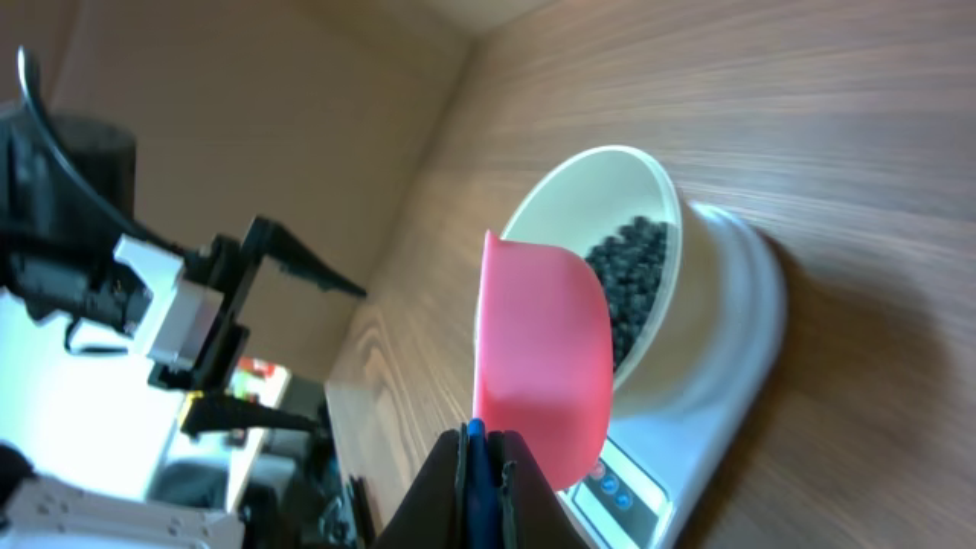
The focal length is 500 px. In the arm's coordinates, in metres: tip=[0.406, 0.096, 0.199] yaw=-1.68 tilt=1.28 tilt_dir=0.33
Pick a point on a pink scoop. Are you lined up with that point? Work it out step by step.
Pink scoop: at (543, 353)
Going straight down, the gripper lands at: (923, 544)
Gap right in the picture ≈ -0.002 m
Gap up in the picture ≈ 0.028 m
Picture right, in the arm's axes = (cos(yaw), sin(yaw)) = (cos(-1.68), sin(-1.68)) = (-0.109, -0.994)
Picture up, in the arm's axes = (-sin(yaw), cos(yaw)) = (0.994, -0.109)
Move = gap right × picture right + gap up × picture up = -0.002 × (-0.109, -0.994) + 0.028 × (0.994, -0.109) = (0.028, -0.001) m
New position = tip + move = (0.406, 0.096) + (0.028, -0.001) = (0.434, 0.095) m
Distance to move = √(0.028² + (-0.001)²) = 0.028 m
Lined up (within 0.02 m)? 0.028 ≥ 0.02, so no
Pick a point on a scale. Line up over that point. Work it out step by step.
Scale: at (632, 502)
Going straight down, the gripper lands at: (923, 544)
Gap right in the picture ≈ -0.128 m
Gap up in the picture ≈ 0.032 m
Picture right, in the arm's axes = (cos(yaw), sin(yaw)) = (cos(-1.68), sin(-1.68)) = (-0.109, -0.994)
Picture up, in the arm's axes = (-sin(yaw), cos(yaw)) = (0.994, -0.109)
Move = gap right × picture right + gap up × picture up = -0.128 × (-0.109, -0.994) + 0.032 × (0.994, -0.109) = (0.046, 0.124) m
New position = tip + move = (0.406, 0.096) + (0.046, 0.124) = (0.452, 0.220) m
Distance to move = √(0.046² + 0.124²) = 0.132 m
Lined up to begin with (within 0.02 m)? 0.132 ≥ 0.02, so no
